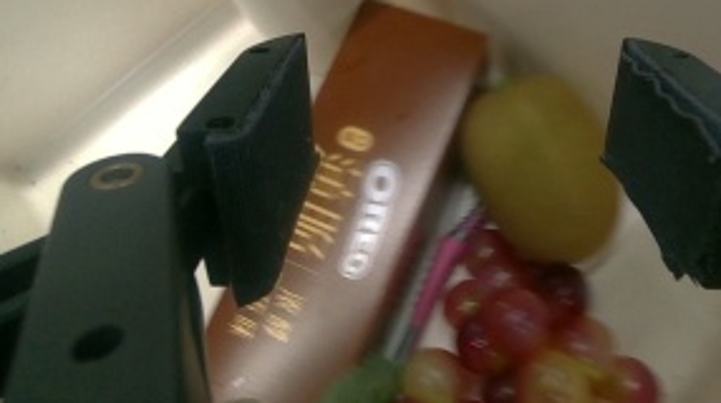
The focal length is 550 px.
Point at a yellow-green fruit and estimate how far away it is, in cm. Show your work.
Pixel: (530, 132)
Edges: (502, 85), (588, 256)
Size in the image = sqrt((588 - 502)**2 + (256 - 85)**2) = 191 px
Real size ~ 6.7 cm
Depth = focal length * real size / size in the image = 550 * 6.7 / 191 = 19.3 cm
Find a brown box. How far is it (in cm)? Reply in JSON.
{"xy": [286, 341], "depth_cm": 17.7}
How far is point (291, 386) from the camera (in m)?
0.173
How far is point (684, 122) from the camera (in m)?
0.086
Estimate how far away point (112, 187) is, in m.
0.072
